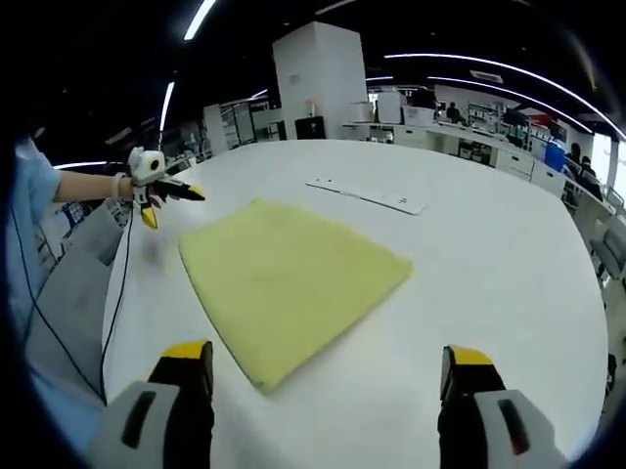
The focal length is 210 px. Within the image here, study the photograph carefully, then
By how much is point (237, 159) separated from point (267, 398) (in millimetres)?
1196

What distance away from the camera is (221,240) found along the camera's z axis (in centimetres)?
31.8

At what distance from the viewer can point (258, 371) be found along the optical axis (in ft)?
0.483

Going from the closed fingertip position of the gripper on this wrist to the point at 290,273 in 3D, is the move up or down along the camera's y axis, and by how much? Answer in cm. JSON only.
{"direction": "up", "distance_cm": 2.7}

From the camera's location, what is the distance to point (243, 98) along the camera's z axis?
13.885ft

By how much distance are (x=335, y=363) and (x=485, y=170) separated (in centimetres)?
78.7

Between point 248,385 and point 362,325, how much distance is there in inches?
4.57

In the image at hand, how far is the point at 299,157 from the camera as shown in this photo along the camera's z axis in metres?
0.773

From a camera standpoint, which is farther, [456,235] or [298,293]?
[456,235]

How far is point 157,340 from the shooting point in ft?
0.562

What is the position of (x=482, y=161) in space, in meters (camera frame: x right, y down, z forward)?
(3.389, -1.871, 3.148)

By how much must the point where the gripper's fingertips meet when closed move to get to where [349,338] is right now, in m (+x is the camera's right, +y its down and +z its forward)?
(0.012, 0.024, 0.043)

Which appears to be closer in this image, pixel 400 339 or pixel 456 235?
pixel 400 339

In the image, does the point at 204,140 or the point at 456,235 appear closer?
the point at 456,235

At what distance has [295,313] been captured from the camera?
0.638ft

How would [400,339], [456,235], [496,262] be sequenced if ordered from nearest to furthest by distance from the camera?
[400,339]
[496,262]
[456,235]

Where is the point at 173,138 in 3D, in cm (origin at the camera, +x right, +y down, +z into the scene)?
(-397.6, -293.6, 377.6)

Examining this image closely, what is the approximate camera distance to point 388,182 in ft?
1.482

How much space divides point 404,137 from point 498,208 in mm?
1957

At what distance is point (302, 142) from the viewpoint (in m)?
1.158

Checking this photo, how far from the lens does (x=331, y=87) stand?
2.142 metres

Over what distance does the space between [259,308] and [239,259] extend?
3.91 inches

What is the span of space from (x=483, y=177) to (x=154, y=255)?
2.974 ft

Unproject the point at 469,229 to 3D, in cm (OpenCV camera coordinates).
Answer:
(23.7, -3.3, 27.7)

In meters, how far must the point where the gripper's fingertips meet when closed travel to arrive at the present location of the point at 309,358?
0.054

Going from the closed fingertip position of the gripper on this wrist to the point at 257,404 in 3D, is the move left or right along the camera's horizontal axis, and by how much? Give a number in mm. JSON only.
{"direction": "left", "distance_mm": 65}

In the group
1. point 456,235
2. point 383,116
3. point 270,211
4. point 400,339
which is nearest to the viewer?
point 400,339
